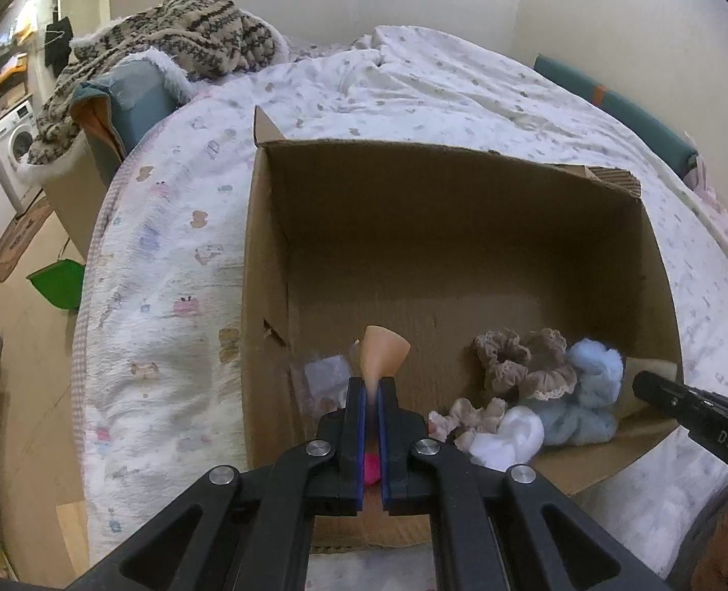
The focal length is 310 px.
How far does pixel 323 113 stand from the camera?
0.58 metres

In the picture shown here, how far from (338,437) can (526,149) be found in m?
0.67

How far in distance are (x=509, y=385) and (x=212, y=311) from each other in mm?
231

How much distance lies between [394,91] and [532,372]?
0.73m

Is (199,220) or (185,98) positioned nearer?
(199,220)

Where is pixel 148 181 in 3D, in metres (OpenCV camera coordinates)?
(-0.244, -0.131, 0.274)

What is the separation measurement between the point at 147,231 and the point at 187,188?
8.0cm

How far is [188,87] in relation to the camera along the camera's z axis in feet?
1.39

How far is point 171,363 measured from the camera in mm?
206

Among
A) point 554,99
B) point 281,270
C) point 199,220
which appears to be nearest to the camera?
point 281,270

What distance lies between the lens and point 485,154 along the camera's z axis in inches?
5.84

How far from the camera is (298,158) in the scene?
0.476 ft

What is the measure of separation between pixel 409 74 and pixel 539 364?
0.86 m

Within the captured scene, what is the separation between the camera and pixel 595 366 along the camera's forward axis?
0.15 metres

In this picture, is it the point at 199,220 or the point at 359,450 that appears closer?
the point at 359,450

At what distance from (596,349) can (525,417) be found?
0.06m

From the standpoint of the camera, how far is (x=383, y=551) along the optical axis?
14.1 cm

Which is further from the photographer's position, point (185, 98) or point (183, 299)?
point (185, 98)

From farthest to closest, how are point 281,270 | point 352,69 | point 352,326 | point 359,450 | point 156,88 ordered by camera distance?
point 352,69 > point 156,88 > point 352,326 > point 281,270 > point 359,450

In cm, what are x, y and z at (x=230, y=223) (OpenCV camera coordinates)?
(-14.0, -7.6, 30.1)

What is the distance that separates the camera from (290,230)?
210mm

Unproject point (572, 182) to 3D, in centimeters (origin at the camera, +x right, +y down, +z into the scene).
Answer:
(13.8, -7.6, 16.4)

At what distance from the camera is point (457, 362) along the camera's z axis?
0.706 feet
